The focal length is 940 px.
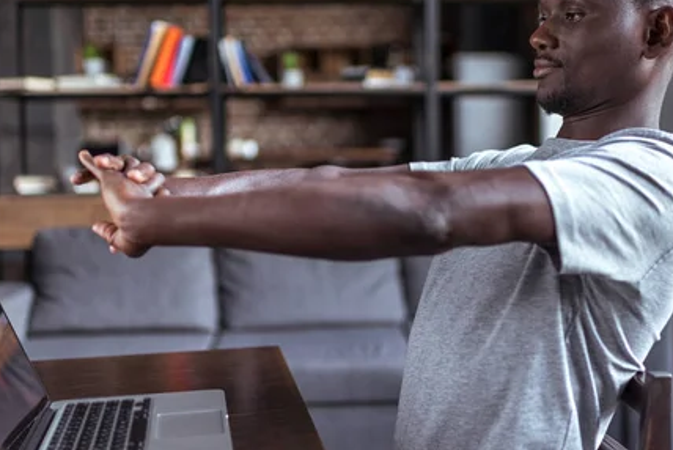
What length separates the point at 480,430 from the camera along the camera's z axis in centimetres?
94

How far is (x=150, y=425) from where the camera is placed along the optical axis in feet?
3.40

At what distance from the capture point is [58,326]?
10.3ft

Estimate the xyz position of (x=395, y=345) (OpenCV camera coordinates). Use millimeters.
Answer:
(181, 370, 2890)

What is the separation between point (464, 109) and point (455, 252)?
5.15 m

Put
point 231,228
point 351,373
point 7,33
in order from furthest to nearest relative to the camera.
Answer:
point 7,33
point 351,373
point 231,228

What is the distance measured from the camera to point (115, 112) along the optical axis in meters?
8.14

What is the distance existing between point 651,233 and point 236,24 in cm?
784

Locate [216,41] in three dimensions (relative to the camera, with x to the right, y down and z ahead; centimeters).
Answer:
(-48, -74, 378)

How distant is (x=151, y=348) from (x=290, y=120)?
5568 millimetres

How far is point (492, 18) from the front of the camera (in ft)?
25.2

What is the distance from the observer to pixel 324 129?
27.3 feet

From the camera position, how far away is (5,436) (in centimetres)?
93

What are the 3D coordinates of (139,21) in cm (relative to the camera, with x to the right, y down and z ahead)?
(-177, -182, 840)

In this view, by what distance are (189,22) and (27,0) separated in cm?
438

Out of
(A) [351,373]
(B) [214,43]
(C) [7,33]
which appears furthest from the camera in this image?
(C) [7,33]

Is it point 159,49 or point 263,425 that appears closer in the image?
point 263,425

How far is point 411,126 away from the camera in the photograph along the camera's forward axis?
8.38 m

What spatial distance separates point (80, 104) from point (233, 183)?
22.9 feet

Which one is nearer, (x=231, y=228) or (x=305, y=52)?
(x=231, y=228)

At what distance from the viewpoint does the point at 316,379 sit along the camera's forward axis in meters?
2.77

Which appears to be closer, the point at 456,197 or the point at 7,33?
the point at 456,197

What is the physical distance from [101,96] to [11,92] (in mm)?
351
